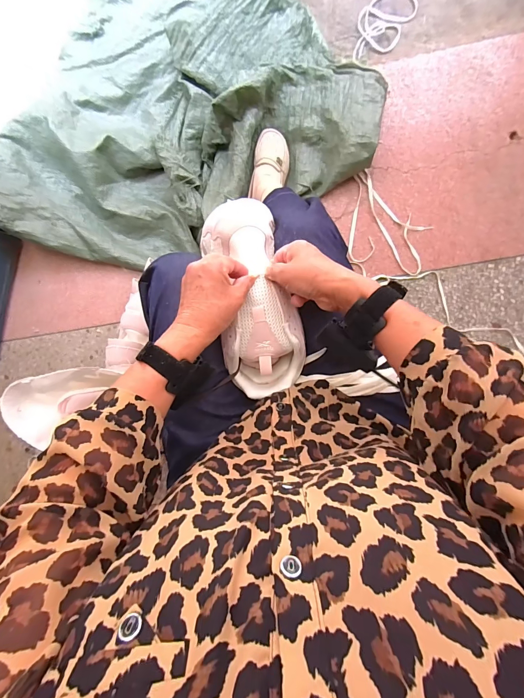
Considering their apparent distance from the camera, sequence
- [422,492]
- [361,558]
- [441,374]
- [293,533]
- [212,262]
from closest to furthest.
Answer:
1. [361,558]
2. [293,533]
3. [422,492]
4. [441,374]
5. [212,262]

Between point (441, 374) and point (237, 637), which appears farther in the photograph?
point (441, 374)

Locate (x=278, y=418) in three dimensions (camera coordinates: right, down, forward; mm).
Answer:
(19, 80, 378)

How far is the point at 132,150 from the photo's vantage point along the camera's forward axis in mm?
774

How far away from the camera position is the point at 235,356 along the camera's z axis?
0.406 m

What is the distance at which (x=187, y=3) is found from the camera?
2.560 ft

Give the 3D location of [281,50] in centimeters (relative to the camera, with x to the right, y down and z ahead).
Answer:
(4.6, -70.3, 76.2)

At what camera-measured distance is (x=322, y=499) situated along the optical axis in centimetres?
22.6

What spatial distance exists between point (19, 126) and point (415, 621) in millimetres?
1092

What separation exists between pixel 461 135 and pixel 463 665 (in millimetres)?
1004

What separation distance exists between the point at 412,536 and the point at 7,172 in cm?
103.9

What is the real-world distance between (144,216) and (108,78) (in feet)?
1.102

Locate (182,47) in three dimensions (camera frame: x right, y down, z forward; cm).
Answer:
(-17.9, -67.7, 72.8)

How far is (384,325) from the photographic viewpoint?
30.1 cm

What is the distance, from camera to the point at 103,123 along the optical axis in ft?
2.609

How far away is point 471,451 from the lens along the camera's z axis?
247 millimetres

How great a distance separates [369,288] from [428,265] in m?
0.637

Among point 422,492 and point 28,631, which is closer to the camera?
point 28,631

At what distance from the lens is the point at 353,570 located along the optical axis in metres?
0.179

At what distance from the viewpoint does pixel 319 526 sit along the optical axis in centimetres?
20.6

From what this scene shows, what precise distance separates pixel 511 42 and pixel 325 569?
116.1 cm

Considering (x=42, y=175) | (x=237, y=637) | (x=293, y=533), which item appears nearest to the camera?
(x=237, y=637)

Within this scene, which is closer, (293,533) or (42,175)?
(293,533)
